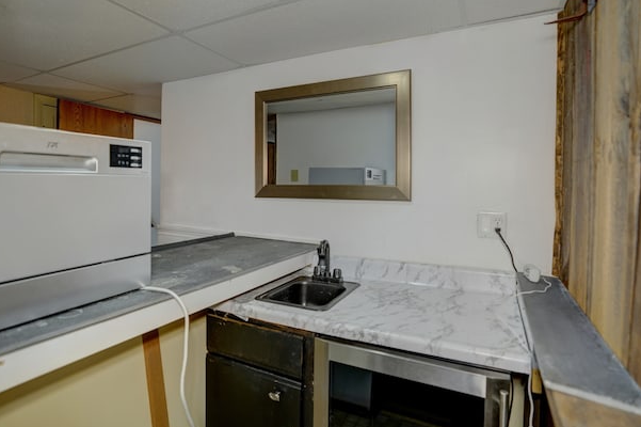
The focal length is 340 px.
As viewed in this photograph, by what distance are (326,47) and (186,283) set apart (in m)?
1.35

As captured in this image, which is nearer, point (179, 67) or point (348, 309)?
point (348, 309)

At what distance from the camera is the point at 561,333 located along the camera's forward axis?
3.18ft

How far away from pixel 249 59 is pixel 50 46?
99 centimetres

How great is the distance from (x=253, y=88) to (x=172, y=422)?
68.7 inches

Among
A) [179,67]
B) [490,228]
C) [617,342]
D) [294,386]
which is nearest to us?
[617,342]

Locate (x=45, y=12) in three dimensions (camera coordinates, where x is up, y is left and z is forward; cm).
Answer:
(83, 113, 140)

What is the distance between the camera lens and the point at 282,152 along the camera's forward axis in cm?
200

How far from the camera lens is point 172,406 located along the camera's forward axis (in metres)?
1.33

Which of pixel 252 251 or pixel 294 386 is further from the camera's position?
pixel 252 251

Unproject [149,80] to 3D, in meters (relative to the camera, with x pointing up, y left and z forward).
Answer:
(0.90, 1.16, 2.33)

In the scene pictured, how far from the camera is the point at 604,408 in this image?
2.23ft

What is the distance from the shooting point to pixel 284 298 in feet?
5.22

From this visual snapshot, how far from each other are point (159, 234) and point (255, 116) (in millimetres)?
1133

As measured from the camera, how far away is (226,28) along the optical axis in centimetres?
155

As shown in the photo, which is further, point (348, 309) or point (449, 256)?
point (449, 256)

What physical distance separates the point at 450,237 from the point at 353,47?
1.07 m

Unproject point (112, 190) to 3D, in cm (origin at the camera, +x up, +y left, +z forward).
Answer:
(6, 52, 85)

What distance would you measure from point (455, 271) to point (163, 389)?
1.31 m

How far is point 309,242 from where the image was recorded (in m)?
1.90

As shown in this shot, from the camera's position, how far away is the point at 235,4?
1.35 metres

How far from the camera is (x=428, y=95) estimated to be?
5.35ft

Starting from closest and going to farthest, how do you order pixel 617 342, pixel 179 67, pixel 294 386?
pixel 617 342, pixel 294 386, pixel 179 67
